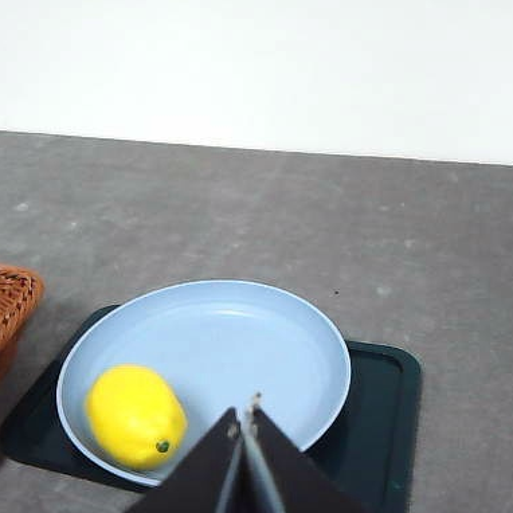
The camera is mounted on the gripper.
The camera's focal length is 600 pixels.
Q: Q: distance between the light-blue plate @ column 227, row 341 and the lemon @ column 138, row 422?
A: Approximately 13.0 cm.
Q: how wide is the lemon @ column 138, row 422, more than 9 cm? True or false?
A: false
Q: How far back from the lens is the black tray @ column 364, row 453?
A: 38.0 cm.
Q: please estimate depth for the light-blue plate @ column 227, row 341
A: I'd say 46.0 cm.
Q: Tell me how far into the scene the lemon @ column 138, row 422 sits, measured from the camera.
A: About 34.7 cm.
